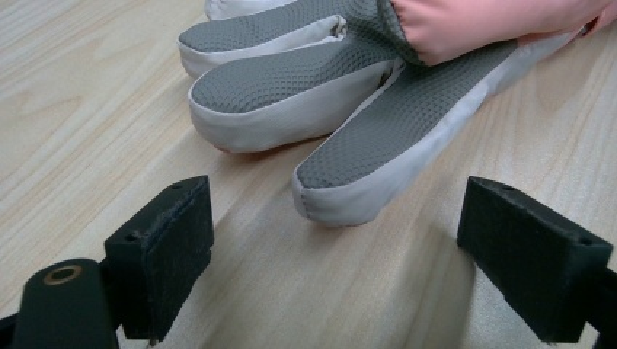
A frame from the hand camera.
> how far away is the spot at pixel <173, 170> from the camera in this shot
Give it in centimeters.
11.6
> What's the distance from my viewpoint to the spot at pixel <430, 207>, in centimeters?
11.0
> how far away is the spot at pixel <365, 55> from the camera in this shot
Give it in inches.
4.2
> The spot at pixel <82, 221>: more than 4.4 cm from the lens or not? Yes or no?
Yes
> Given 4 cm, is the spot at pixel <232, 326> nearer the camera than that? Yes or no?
No
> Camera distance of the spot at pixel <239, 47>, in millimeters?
110
